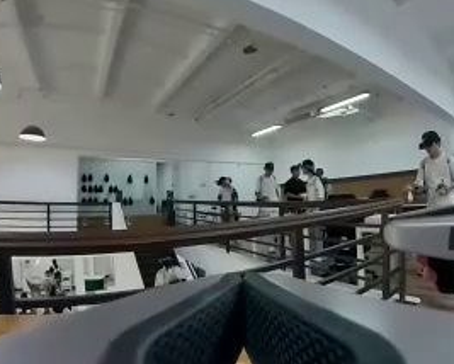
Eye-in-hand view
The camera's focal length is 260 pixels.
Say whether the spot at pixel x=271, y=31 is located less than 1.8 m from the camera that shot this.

yes

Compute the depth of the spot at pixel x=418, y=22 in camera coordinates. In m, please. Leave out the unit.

2.76

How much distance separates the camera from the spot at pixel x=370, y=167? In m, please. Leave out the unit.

5.29

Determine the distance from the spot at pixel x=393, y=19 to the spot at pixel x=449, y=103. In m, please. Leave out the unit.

1.89

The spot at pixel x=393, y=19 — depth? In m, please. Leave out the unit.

2.26

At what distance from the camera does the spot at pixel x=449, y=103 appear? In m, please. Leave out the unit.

3.07

